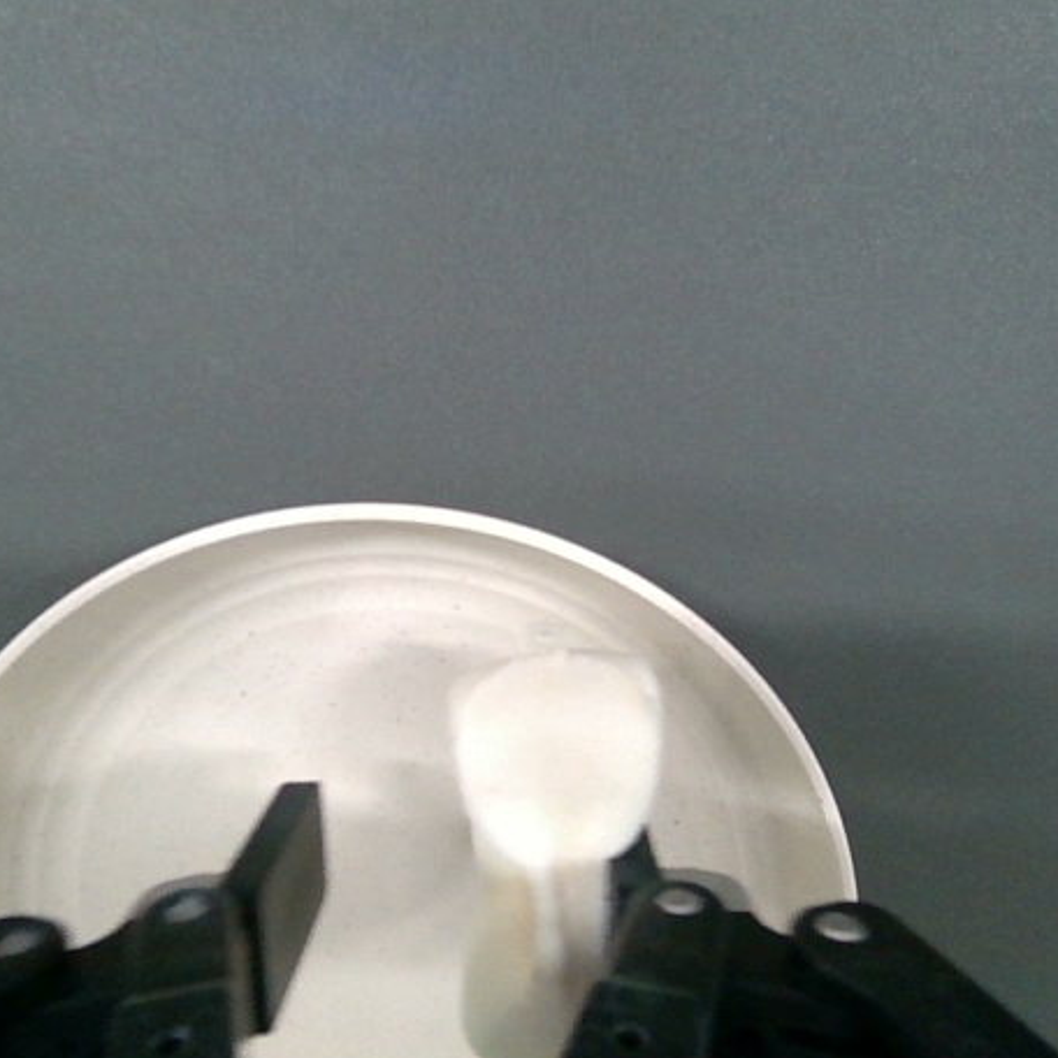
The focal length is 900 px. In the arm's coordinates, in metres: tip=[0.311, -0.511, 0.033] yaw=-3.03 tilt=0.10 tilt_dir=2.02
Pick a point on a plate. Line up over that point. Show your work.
Plate: at (267, 650)
Where the gripper would land: (458, 867)
Error right in the picture ~ -0.042 m
Error up in the picture ~ 0.029 m
Picture right, in the arm's axes = (cos(yaw), sin(yaw)) = (cos(-3.03), sin(-3.03)) = (-0.994, -0.111)
Picture up, in the arm's axes = (-sin(yaw), cos(yaw)) = (0.111, -0.994)
Move = error right * picture right + error up * picture up = -0.042 * (-0.994, -0.111) + 0.029 * (0.111, -0.994) = (0.045, -0.024) m
Goal = tip + move = (0.311, -0.511) + (0.045, -0.024) = (0.356, -0.535) m
Length of the move = sqrt(0.045**2 + (-0.024)**2) = 0.051 m
Lined up before the move (within 0.02 m)? 0.051 >= 0.02, so no
